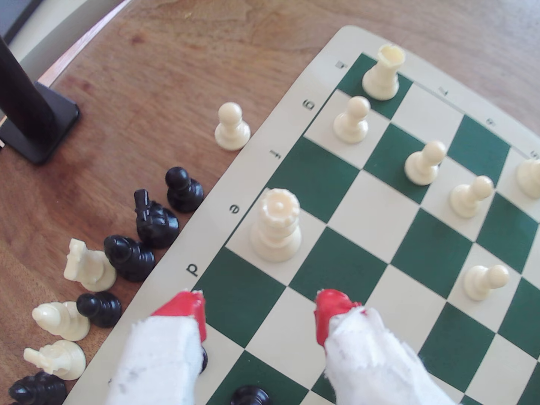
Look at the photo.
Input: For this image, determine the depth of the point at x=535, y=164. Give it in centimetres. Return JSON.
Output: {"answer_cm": 23.6}
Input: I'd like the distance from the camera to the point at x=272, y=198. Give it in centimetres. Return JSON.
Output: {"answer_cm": 19.2}
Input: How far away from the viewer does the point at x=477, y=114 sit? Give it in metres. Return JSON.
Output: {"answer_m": 0.264}
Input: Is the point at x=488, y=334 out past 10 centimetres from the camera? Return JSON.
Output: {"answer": true}
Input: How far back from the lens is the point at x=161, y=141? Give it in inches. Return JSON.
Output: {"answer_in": 9.9}
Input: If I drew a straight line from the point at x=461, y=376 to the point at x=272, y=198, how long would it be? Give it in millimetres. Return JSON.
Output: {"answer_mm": 136}
